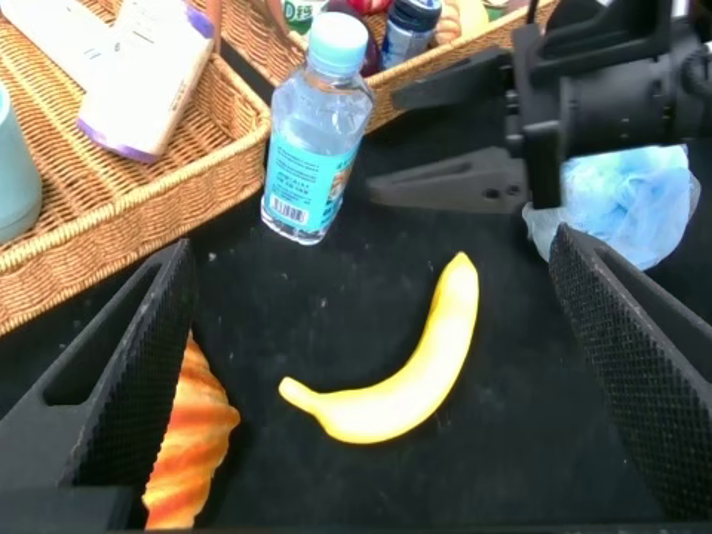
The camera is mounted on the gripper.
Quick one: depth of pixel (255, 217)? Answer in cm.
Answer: Roughly 38.9 cm from the viewpoint.
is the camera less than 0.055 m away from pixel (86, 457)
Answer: no
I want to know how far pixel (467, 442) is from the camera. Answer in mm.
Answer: Approximately 333 mm.
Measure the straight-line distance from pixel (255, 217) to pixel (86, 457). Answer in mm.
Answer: About 328 mm apart.
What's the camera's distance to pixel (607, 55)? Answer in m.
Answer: 0.229 m or so.
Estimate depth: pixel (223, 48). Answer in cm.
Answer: It's about 46.8 cm away.
